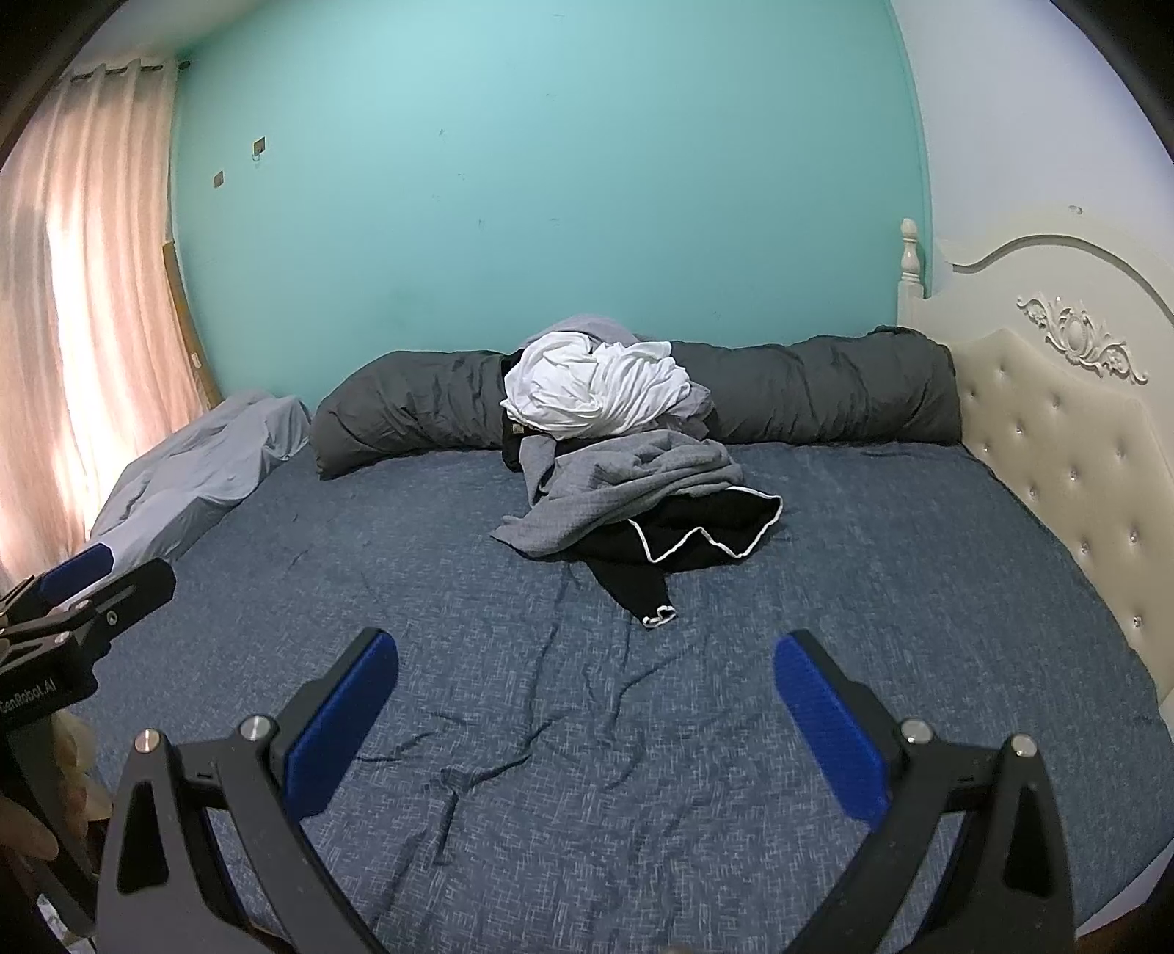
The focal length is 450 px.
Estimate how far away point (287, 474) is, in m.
1.141
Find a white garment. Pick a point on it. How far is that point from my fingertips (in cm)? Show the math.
Where the fingertips would meet: pixel (592, 624), depth ≈ 12.9 cm
White garment: pixel (564, 389), depth ≈ 89.5 cm
Ahead = object depth − fingertip depth = 89.5 − 12.9 = 76.6 cm
Right of the fingertips ≈ -5.0 cm
Down from the fingertips ≈ -26.1 cm
Total distance = √(ahead² + right² + down²) = √(76.6² + (-5.0)² + (-26.1)²) = 81.1 cm
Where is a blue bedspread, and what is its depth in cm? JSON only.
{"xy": [564, 776], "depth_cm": 43.0}
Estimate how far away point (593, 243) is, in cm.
114.6
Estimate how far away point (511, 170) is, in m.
1.042
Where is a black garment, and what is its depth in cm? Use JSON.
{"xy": [629, 558], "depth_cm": 69.2}
